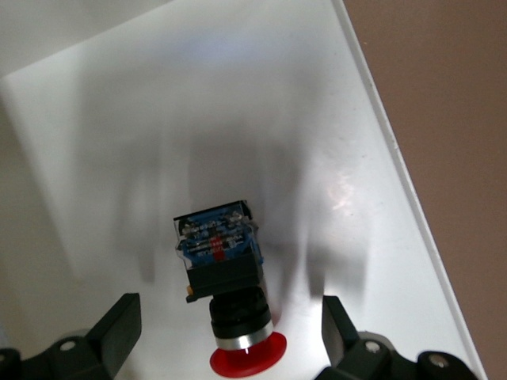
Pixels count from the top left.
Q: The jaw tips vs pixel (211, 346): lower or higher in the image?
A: Higher
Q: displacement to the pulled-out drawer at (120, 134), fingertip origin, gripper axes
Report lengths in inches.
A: Left 2.6 inches, then up 3.6 inches, then forward 0.8 inches
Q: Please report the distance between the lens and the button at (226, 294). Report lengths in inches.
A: 5.6 inches
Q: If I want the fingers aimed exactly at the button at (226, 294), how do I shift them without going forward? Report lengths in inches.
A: Left 0.1 inches, then up 0.5 inches
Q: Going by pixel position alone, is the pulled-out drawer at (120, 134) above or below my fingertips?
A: Above
